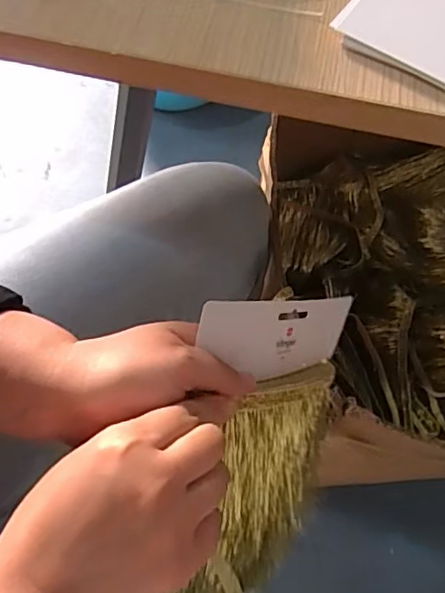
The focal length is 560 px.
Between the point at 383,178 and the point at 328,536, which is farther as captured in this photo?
the point at 328,536

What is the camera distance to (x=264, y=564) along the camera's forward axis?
1.338 feet

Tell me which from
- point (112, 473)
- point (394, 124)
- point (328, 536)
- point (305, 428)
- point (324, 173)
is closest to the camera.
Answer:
point (112, 473)

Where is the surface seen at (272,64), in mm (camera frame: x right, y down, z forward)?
(31, -138, 316)

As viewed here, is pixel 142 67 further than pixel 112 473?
Yes

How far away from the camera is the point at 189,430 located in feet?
0.952

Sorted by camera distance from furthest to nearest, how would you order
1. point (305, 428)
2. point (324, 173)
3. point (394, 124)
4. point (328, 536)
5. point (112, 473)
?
point (328, 536) > point (324, 173) > point (305, 428) > point (394, 124) > point (112, 473)

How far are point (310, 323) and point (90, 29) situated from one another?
0.786ft

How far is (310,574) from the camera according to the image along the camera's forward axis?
2.835 feet

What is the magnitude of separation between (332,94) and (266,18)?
0.070m

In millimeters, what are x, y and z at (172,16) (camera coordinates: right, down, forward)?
(-30, -175, 333)

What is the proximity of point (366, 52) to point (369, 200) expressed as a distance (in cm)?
45.1

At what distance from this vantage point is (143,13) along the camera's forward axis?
1.091 ft

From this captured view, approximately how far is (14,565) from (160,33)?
28.9cm

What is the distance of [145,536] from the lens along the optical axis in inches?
10.10

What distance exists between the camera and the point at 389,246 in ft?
2.378

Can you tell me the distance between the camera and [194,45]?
1.062 feet

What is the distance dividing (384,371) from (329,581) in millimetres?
386

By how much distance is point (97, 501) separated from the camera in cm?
25.8

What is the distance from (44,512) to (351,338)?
1.621 feet

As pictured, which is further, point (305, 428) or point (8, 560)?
point (305, 428)

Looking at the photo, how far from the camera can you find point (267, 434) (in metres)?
0.364

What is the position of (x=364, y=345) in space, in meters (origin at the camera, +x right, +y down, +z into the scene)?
(0.180, 0.058, 0.688)
